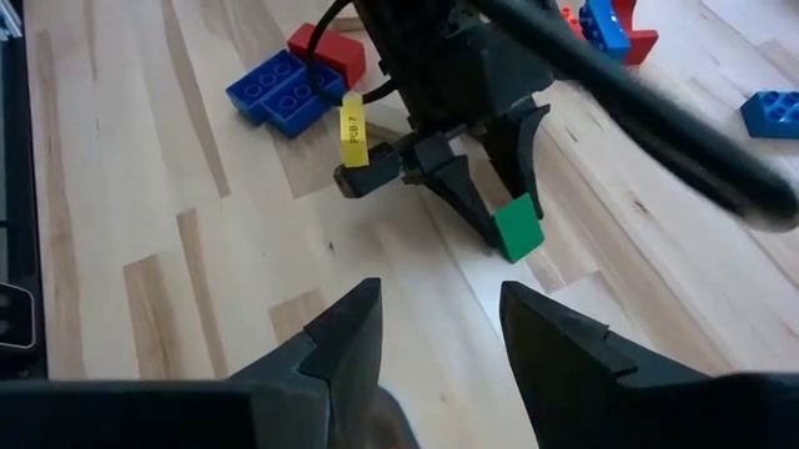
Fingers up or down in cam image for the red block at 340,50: up
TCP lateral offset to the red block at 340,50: left by 2.7 inches
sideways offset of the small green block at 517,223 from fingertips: right by 2.5 inches
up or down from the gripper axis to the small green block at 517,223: down
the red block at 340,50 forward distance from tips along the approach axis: 10.8 inches
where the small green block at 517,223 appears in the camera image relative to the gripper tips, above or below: above
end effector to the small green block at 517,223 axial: 6.6 inches
